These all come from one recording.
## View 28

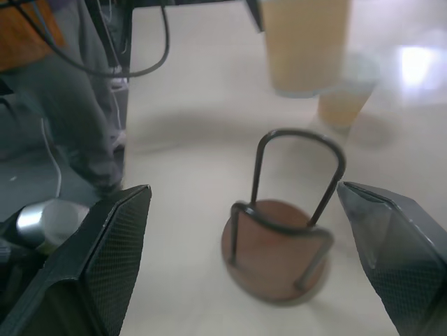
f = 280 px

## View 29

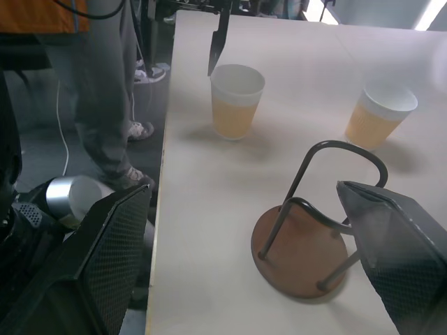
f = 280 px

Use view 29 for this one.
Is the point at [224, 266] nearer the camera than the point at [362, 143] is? yep
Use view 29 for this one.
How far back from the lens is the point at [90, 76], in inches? From where the picture was taken, the point at [90, 76] is about 27.2 inches away.
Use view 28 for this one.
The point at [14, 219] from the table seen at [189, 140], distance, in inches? The table seen at [189, 140] lies at a distance from the point at [14, 219] of about 11.8 inches.
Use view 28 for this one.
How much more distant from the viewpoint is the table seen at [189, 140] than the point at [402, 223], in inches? The camera's distance to the table seen at [189, 140] is greater than its distance to the point at [402, 223] by 12.4 inches.
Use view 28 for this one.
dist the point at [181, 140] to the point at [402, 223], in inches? The distance separating the point at [181, 140] and the point at [402, 223] is roughly 13.2 inches.
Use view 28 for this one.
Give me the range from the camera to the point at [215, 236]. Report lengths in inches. Looking through the camera, the point at [215, 236] is about 11.5 inches away.
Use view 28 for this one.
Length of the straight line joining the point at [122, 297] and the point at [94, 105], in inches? The straight-line distance between the point at [122, 297] and the point at [94, 105] is 33.8 inches.
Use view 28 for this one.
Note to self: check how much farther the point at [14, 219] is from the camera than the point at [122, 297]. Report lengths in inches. The depth gap between the point at [122, 297] and the farther point at [14, 219] is 13.5 inches.
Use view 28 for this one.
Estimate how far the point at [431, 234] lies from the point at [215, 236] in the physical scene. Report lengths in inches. From the point at [215, 236] to the point at [431, 234] it is 9.6 inches.
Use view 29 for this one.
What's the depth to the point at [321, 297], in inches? Looking through the camera, the point at [321, 297] is about 10.7 inches away.
